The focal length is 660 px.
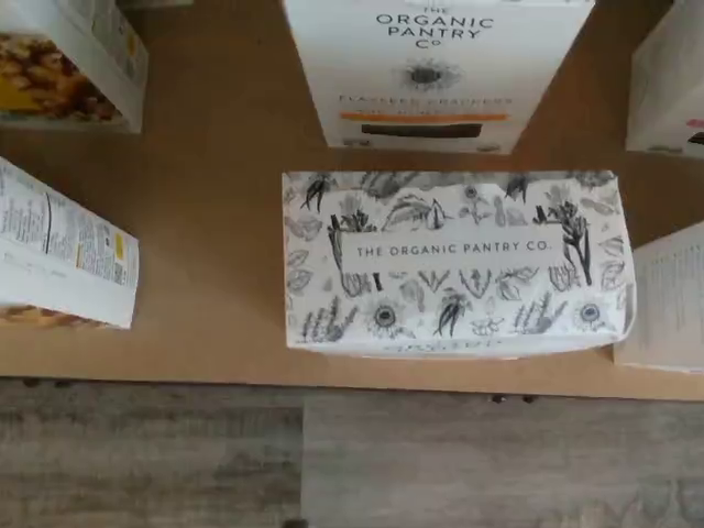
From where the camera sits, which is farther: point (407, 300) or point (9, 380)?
point (9, 380)

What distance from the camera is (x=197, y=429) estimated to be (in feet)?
1.580

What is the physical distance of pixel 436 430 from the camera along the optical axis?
0.477 m

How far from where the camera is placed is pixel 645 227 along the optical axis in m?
0.421

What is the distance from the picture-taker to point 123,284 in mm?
398

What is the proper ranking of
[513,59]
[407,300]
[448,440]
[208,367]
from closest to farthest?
[407,300]
[513,59]
[208,367]
[448,440]

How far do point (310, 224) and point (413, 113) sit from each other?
0.500 feet

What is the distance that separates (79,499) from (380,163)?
318mm

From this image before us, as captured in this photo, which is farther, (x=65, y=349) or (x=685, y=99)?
(x=65, y=349)

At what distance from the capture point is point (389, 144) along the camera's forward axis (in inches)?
16.47

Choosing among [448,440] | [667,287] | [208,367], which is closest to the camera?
[667,287]

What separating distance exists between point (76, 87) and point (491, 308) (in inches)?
10.46

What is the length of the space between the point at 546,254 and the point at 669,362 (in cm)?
14.3

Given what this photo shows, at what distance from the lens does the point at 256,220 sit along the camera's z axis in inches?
16.79

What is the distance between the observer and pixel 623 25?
1.457 feet

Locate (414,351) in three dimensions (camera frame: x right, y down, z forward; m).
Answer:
(0.021, 0.030, 0.268)

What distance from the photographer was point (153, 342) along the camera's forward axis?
41.8 centimetres

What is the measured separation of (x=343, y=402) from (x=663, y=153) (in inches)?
10.69

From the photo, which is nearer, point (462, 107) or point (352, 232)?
point (352, 232)

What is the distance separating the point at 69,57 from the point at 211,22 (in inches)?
5.51

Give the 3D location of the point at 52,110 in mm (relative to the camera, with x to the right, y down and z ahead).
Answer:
(-183, -98, 396)

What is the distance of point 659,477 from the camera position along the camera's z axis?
0.467 m

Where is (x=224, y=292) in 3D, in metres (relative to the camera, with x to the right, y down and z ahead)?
(-0.087, 0.010, 0.420)
